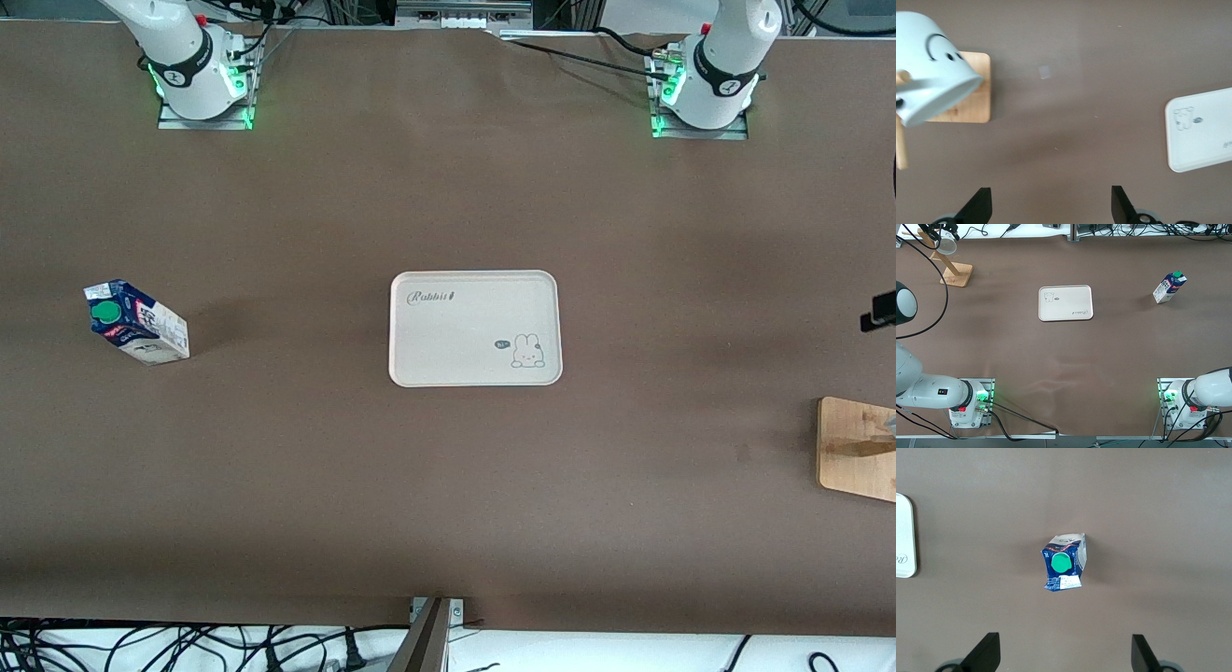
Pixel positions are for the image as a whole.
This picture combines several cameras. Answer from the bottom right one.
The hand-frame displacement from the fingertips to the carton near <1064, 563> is 2 centimeters to the left, 3 centimeters up and 22 centimeters forward.
